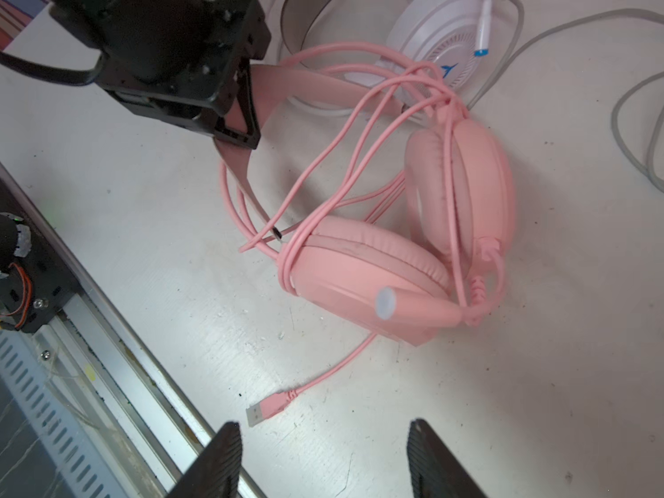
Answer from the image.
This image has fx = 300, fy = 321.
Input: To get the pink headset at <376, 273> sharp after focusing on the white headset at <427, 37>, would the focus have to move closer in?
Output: yes
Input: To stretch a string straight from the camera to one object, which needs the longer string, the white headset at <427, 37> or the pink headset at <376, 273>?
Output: the white headset
